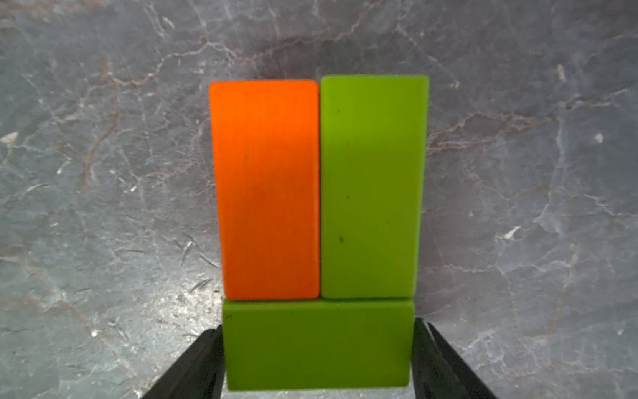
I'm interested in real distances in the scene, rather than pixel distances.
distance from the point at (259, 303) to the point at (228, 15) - 9.6 centimeters.
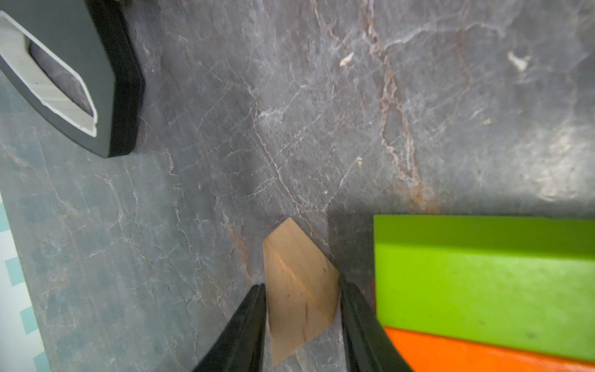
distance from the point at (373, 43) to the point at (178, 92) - 10.6 centimeters.
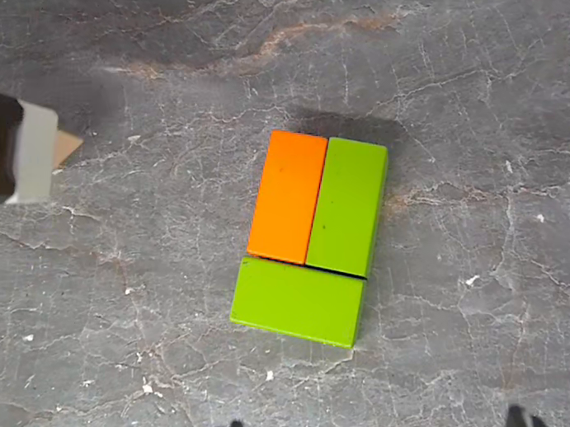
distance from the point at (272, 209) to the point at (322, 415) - 10.1 centimeters.
